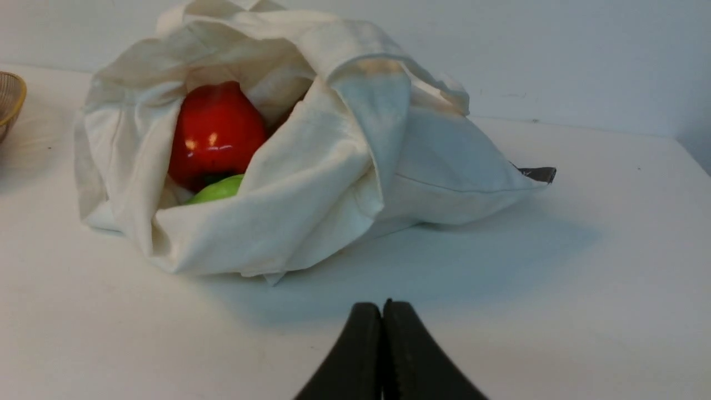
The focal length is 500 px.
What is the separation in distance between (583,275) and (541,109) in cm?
23.2

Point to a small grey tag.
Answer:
(536, 173)

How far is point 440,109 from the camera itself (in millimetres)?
288

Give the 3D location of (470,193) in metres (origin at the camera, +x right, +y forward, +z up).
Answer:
(0.065, 0.315, 0.010)

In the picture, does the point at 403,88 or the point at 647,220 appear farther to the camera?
the point at 647,220

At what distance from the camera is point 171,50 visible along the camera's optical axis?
0.28 metres

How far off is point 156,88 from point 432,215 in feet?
0.62

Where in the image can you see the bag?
(333, 156)

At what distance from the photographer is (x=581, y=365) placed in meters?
0.27

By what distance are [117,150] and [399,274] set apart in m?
0.18

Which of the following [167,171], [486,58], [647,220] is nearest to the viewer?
[167,171]

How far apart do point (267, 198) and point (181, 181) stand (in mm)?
96

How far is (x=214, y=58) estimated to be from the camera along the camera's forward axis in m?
0.28

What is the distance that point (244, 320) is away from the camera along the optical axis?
291 mm

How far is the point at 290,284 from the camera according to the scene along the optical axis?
0.32 metres

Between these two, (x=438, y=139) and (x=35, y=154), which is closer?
(x=438, y=139)

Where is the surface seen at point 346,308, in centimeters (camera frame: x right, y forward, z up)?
(-1.1, 30.1, -5.9)

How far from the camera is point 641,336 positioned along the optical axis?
288 mm

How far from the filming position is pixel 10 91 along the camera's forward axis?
42.9 cm
